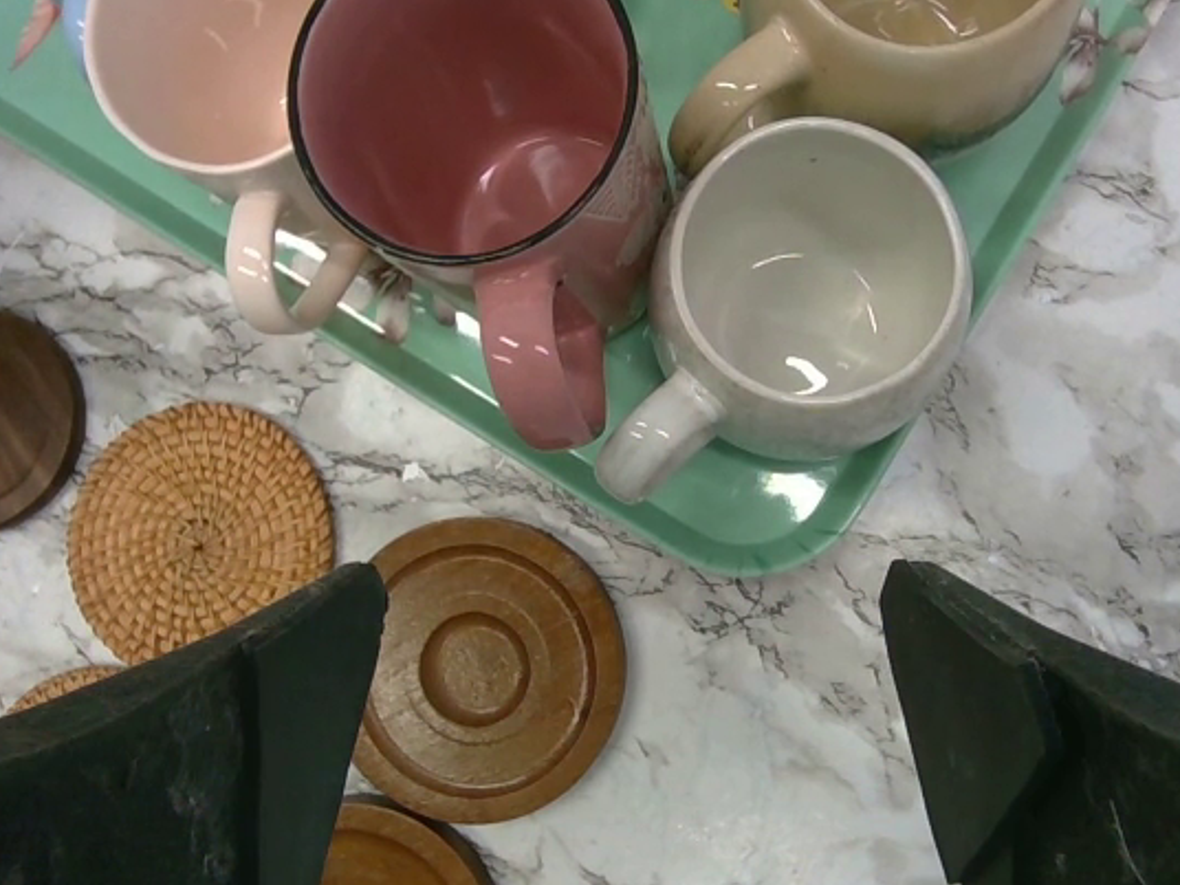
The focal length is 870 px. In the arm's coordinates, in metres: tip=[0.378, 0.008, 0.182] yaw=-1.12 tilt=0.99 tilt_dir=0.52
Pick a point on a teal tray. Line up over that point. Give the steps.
Teal tray: pixel (743, 516)
Where the gripper would land: (688, 568)
Error right in the picture ≈ 0.019 m
Error up in the picture ≈ 0.019 m
Picture right, in the arm's axes = (cos(yaw), sin(yaw)) = (cos(-1.12), sin(-1.12)) = (0.436, -0.900)
Picture up, in the arm's axes = (-sin(yaw), cos(yaw)) = (0.900, 0.436)
Move = error right × picture right + error up × picture up = 0.019 × (0.436, -0.900) + 0.019 × (0.900, 0.436) = (0.025, -0.009) m
Target = tip + move = (0.378, 0.008) + (0.025, -0.009) = (0.403, -0.001) m
Length of the move = √(0.025² + (-0.009)²) = 0.027 m
Lined up to begin with (within 0.02 m)? 0.027 ≥ 0.02, so no
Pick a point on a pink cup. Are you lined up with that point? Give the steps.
Pink cup: pixel (474, 130)
Where the gripper would land: (688, 568)
Error right in the picture ≈ -0.066 m
Error up in the picture ≈ 0.143 m
Picture right, in the arm's axes = (cos(yaw), sin(yaw)) = (cos(-1.12), sin(-1.12)) = (0.436, -0.900)
Picture up, in the arm's axes = (-sin(yaw), cos(yaw)) = (0.900, 0.436)
Move = error right × picture right + error up × picture up = -0.066 × (0.436, -0.900) + 0.143 × (0.900, 0.436) = (0.100, 0.122) m
Target = tip + move = (0.378, 0.008) + (0.100, 0.122) = (0.478, 0.130) m
Length of the move = √(0.100² + 0.122²) = 0.158 m
Lined up (within 0.02 m)? 0.158 ≥ 0.02, so no
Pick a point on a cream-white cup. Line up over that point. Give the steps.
Cream-white cup: pixel (811, 274)
Where the gripper would land: (688, 568)
Error right in the picture ≈ 0.044 m
Error up in the picture ≈ 0.103 m
Picture right, in the arm's axes = (cos(yaw), sin(yaw)) = (cos(-1.12), sin(-1.12)) = (0.436, -0.900)
Picture up, in the arm's axes = (-sin(yaw), cos(yaw)) = (0.900, 0.436)
Move = error right × picture right + error up × picture up = 0.044 × (0.436, -0.900) + 0.103 × (0.900, 0.436) = (0.112, 0.005) m
Target = tip + move = (0.378, 0.008) + (0.112, 0.005) = (0.490, 0.013) m
Length of the move = √(0.112² + 0.005²) = 0.112 m
Lined up to begin with (within 0.02 m)? 0.112 ≥ 0.02, so no
